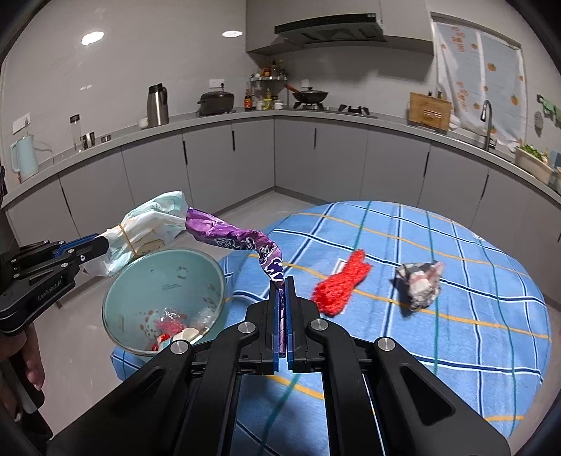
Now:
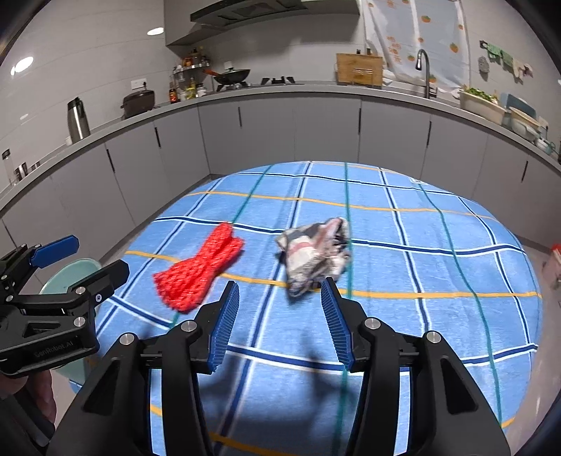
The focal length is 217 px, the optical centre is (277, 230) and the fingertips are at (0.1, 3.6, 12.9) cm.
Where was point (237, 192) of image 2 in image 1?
[350, 221]
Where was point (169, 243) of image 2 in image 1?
[302, 256]
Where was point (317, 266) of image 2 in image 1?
[430, 292]
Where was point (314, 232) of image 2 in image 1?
[426, 269]
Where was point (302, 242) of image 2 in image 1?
[420, 275]
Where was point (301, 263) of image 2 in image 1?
[421, 289]
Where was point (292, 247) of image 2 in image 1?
[413, 278]
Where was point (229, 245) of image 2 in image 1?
[364, 268]
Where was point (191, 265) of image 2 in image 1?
[343, 279]
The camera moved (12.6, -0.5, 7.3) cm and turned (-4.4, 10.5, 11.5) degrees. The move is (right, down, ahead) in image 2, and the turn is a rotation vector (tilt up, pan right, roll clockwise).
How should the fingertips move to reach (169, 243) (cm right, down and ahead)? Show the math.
Same point in image 1: (302, 256)
Lens distortion: too large to triangulate
Estimated depth: about 26.4 cm
Right of the camera: about -14.5 cm
Down from the camera: about 1.9 cm
From the fingertips = (right, down, depth) - fingertips = (-14.5, 1.9, 26.4) - (0.1, 3.6, 12.9) = (-14.6, -1.7, 13.5) cm
Between the fingers? no
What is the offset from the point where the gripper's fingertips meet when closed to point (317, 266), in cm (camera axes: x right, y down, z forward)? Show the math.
Same point in image 1: (430, 292)
Lens distortion: too large to triangulate
Estimated depth: about 18.1 cm
Right of the camera = (x - centre x) * depth / focal length = (317 - 277) * 18.1 / 217 = 3.3 cm
Down from the camera = (y - centre y) * depth / focal length = (266 - 230) * 18.1 / 217 = 3.0 cm
From the fingertips = (right, down, depth) - fingertips = (3.3, 3.0, 18.1) - (0.1, 3.6, 12.9) = (3.2, -0.6, 5.2) cm
Between the fingers? no
